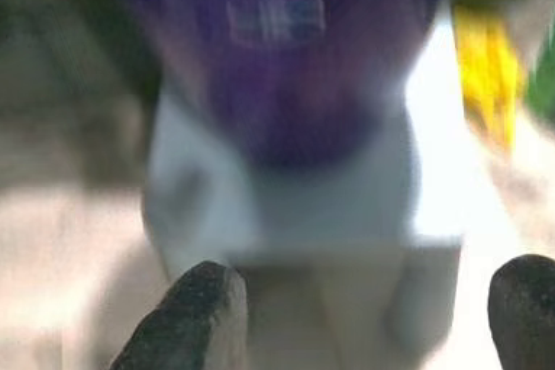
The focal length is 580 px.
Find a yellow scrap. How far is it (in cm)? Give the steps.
Position in the image: (489, 64)
Edges: (485, 14), (502, 151)
Span in the image = √((502 - 485)² + (151 - 14)²) = 138 px
Physical span ≈ 21.1 cm
Depth = focal length · physical span / span in the image = 580 · 21.1 / 138 = 88.7 cm
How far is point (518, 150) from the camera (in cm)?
84.3
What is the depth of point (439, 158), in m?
0.515
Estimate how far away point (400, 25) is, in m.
0.348
